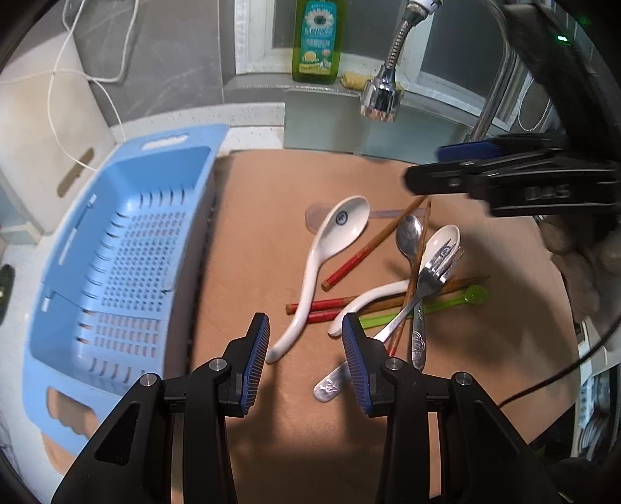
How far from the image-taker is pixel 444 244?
21.3 cm

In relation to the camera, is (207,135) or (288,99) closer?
(207,135)

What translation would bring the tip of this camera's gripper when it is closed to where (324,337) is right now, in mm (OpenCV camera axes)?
(14, 29, 51)

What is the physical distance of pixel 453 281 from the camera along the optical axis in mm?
213

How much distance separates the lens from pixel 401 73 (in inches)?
16.19

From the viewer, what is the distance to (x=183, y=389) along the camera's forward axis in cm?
6.6

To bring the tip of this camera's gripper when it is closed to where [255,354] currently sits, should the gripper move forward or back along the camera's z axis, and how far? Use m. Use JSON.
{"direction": "back", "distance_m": 0.045}

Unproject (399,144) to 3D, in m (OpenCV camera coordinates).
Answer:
(0.162, -0.197, 0.361)

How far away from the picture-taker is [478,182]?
3.31 inches

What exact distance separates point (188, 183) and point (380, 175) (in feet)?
0.84

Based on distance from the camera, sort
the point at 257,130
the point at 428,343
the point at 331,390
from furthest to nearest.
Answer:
the point at 257,130
the point at 428,343
the point at 331,390

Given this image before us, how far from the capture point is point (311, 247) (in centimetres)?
21.1

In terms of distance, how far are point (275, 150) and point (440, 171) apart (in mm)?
270

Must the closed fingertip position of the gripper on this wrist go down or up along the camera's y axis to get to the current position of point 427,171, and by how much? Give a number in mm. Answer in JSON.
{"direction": "up", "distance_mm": 86}

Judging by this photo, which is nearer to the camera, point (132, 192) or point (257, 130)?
point (132, 192)

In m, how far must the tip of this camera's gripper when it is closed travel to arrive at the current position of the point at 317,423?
0.09

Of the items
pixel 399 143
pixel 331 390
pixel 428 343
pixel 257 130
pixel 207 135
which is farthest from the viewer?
pixel 257 130

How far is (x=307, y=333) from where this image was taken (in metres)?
0.18

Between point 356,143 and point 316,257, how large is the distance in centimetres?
25.7

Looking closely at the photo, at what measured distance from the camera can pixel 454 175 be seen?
0.346 ft

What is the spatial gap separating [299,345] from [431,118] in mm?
393

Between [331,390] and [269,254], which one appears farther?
[269,254]

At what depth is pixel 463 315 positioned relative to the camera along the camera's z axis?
0.634 ft

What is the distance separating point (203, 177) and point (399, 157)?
1.103ft

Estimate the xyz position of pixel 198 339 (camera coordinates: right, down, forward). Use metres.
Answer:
(-0.090, 0.068, 0.176)

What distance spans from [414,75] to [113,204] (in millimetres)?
670

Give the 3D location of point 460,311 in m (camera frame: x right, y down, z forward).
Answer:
(0.151, 0.053, 0.196)
